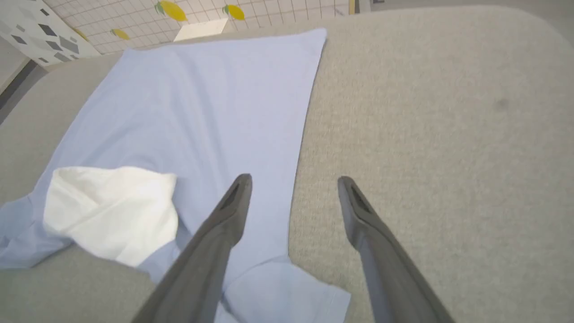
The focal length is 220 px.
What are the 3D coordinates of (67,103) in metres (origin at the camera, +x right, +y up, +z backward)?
(-0.417, 0.110, -0.404)

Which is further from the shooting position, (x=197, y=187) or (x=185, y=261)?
(x=197, y=187)

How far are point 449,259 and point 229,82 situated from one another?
0.319m

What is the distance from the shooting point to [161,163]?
0.898 feet

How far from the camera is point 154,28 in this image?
941mm

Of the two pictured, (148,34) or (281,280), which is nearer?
(281,280)

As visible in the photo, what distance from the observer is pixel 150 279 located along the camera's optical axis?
0.731 ft

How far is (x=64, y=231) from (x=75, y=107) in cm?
28.5

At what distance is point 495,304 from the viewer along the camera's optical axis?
15.6cm

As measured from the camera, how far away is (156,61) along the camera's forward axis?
0.395m

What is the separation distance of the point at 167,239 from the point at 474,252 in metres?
0.262

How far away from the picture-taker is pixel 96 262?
0.246m

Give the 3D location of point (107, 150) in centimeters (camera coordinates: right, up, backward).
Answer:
(-25.5, 1.6, -30.9)

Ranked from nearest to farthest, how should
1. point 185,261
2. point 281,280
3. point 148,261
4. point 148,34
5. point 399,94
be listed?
point 185,261 < point 281,280 < point 148,261 < point 399,94 < point 148,34

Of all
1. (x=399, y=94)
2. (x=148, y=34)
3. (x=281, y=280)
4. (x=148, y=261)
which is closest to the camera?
(x=281, y=280)

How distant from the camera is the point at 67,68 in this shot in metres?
0.509

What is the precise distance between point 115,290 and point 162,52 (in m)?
0.390

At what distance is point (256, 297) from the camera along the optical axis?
191mm

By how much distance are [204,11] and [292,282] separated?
3.283 ft

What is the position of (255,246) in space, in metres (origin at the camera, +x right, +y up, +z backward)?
(-0.029, -0.079, -0.207)

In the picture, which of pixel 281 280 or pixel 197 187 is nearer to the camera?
pixel 281 280

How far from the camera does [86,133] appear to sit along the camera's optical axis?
1.114 ft

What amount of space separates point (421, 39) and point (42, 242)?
548mm
